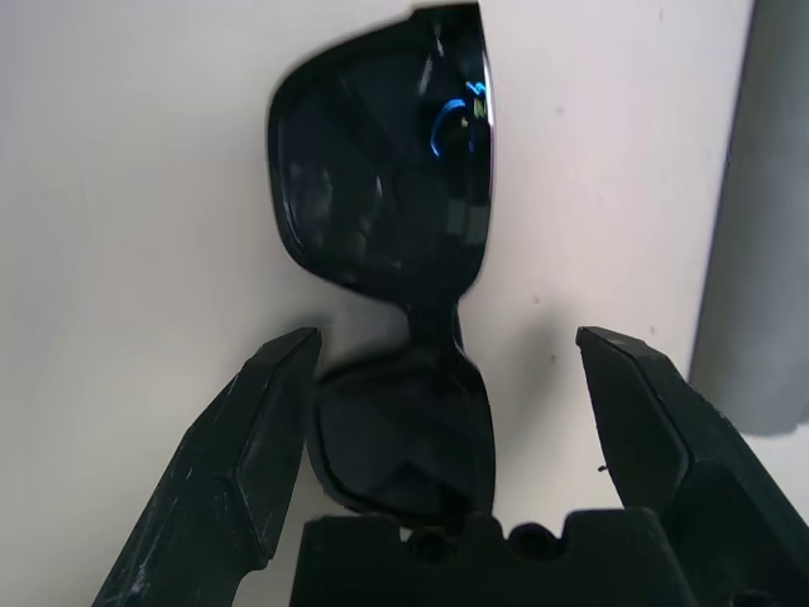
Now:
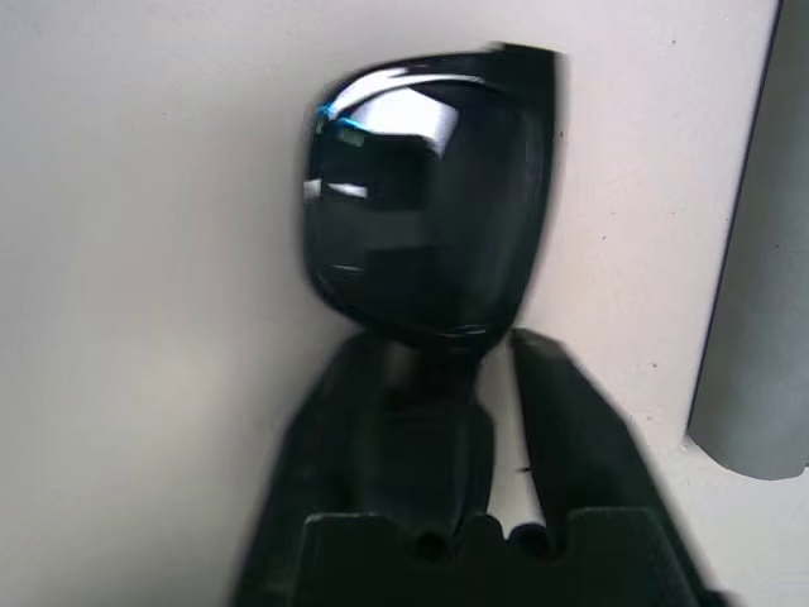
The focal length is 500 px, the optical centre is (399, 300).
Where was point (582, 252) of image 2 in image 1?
[585, 220]
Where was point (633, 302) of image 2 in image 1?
[633, 269]
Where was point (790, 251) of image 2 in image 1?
[777, 217]
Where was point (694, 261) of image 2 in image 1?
[689, 230]
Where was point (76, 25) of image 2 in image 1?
out of view
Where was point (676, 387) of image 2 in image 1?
[675, 352]
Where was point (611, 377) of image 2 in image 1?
hidden
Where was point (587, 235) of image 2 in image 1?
[589, 205]
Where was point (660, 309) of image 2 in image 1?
[658, 276]
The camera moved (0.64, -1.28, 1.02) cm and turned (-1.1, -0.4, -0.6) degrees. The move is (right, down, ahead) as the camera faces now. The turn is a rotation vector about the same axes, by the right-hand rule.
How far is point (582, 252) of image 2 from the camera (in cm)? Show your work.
Same point in image 1: (585, 220)
Lens distortion: small
Corrected for the turn = (585, 220) rotated by (1.1, 0.4, 0.6) degrees = (590, 212)
Shift in y = 212 - 252 = -40 px
Pixels from centre = 212 - 300 = -88 px
Depth = (focal length * move down - pixels from centre * move ahead) / shift = (500 * (-1.28) - (-88) * 1.02) / (-40) = (-640 - (-89.76)) / (-40) = -550.24 / (-40) = 13.8 cm
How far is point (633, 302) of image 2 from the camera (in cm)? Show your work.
Same point in image 1: (633, 269)
Lens distortion: small
Corrected for the turn = (633, 269) rotated by (1.1, 0.4, 0.6) degrees = (638, 262)
Shift in y = 262 - 302 = -40 px
Pixels from centre = 262 - 300 = -38 px
Depth = (focal length * move down - pixels from centre * move ahead) / shift = (500 * (-1.28) - (-38) * 1.02) / (-40) = (-640 - (-38.76)) / (-40) = -601.24 / (-40) = 15.0 cm
